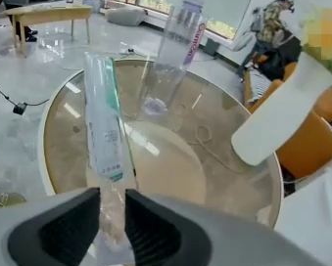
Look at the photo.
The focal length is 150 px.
[request] Does point (82, 23) appear deeper in the image than point (241, 159)? Yes or no?
[reply] yes
[request] Tell me the distance from the viewpoint to point (33, 58). Measure in centimeters. Say it as you would aloud.
[reply] ninety-one centimetres
[request] Point (115, 36): how much farther than point (60, 100) in centimeters? Say it as you would aloud.
[reply] one hundred sixty-seven centimetres
[request] Am I right that point (227, 104) is closer to the camera than point (93, 47), or not? Yes or no?
[reply] yes
